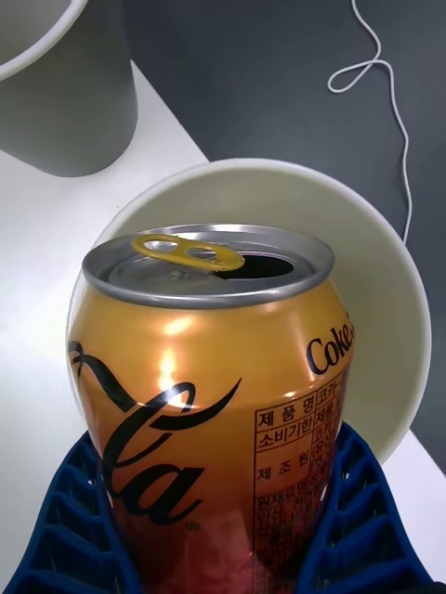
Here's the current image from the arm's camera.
Q1. Let me check the distance from the spot at pixel column 187, row 180 to the spot at pixel column 42, row 127. Measure in mm. Answer in a sentence.
A1. From the spot at pixel column 187, row 180 to the spot at pixel column 42, row 127 it is 159 mm.

Q2. What's the distance from my viewpoint to the spot at pixel column 113, row 23? Measure in mm. Answer in a sentence.
A2. The camera sees the spot at pixel column 113, row 23 at a depth of 256 mm.

Q3. The spot at pixel column 257, row 102 is how far from the camera? Measure in mm. Answer in a sentence.
A3. The camera sees the spot at pixel column 257, row 102 at a depth of 485 mm.

Q4. What's the distance between the spot at pixel column 428, row 54 and the spot at pixel column 257, row 102? Measure in mm. Answer in a sentence.
A4. Measured point to point, the spot at pixel column 428, row 54 and the spot at pixel column 257, row 102 are 273 mm apart.

Q5. Quick one: depth of the spot at pixel column 59, row 349? Measure in mm. Answer in a sentence.
A5. The depth at the spot at pixel column 59, row 349 is 443 mm.

Q6. what is distance of the spot at pixel column 42, row 127 to the camera
Measure in mm. Answer in a sentence.
A6. The range from the camera to the spot at pixel column 42, row 127 is 284 mm.

